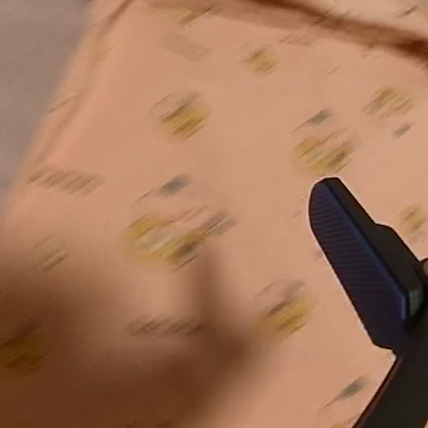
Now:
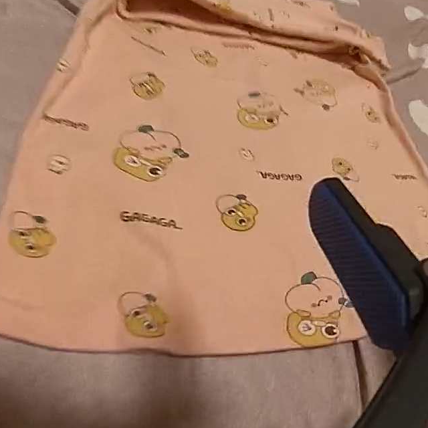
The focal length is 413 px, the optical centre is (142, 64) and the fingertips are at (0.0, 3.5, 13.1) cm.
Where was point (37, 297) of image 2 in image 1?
[24, 427]
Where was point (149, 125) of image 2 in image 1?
[183, 174]
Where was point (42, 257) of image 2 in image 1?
[29, 382]
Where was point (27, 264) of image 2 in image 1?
[11, 390]
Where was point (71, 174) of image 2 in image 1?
[72, 263]
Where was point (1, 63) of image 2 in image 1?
out of view
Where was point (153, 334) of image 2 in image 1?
out of view
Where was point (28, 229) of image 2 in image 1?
[12, 344]
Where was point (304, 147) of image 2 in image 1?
[374, 197]
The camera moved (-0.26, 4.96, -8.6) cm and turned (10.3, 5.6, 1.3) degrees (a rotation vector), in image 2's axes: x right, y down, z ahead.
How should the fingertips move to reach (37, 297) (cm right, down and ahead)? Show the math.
In image 1: (24, 427)
Lens distortion: too large to triangulate
Estimated depth ≈ 16.1 cm
Right of the camera ≈ -4.8 cm
Down from the camera ≈ 10.5 cm
Offset = (right, down, depth) - fingertips = (-4.8, 10.5, 16.1) - (0.0, 3.5, 13.1) = (-4.8, 7.0, 3.0) cm
Would the fingertips close on that exact spot? no
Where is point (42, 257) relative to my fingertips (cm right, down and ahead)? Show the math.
In image 1: (29, 382)
Lens distortion: too large to triangulate
Estimated depth ≈ 17.8 cm
Right of the camera ≈ -4.8 cm
Down from the camera ≈ 9.2 cm
Offset = (right, down, depth) - fingertips = (-4.8, 9.2, 17.8) - (0.0, 3.5, 13.1) = (-4.8, 5.7, 4.7) cm
Would the fingertips close on that exact spot? no
